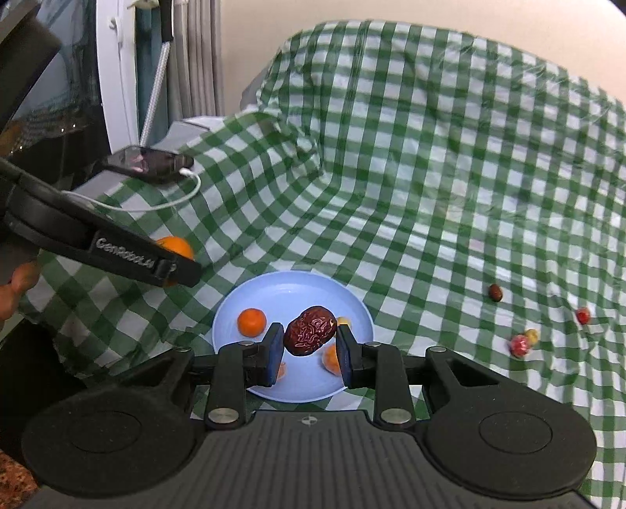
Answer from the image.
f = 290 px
Q1. nearer the camera? the spot at pixel <503, 81> or the spot at pixel <330, 48>
Tell me briefly.
A1. The spot at pixel <503, 81> is nearer the lens.

Q2. i need the depth for the spot at pixel <450, 241>
Roughly is fine. Tell me briefly.
A2. I'd estimate 54 cm.

Q3. Estimate how far from the lens the spot at pixel <483, 129> is. Roughly is fine. Tell me briefly.
A3. I'd estimate 50 cm.

Q4. From where the camera stands, is the spot at pixel <425, 461> or the spot at pixel <495, 231> closer? Tell me briefly.
A4. Looks like the spot at pixel <425, 461>.

Q5. How far is the spot at pixel <525, 238> from where the picture was taken? Roughly is fine. Tell me briefly.
A5. Close to 50 cm.

Q6. Could you tell me how far apart the spot at pixel <503, 81> and the spot at pixel <450, 241> really are? Roughly is fine. Tell me briefly.
A6. roughly 38 cm

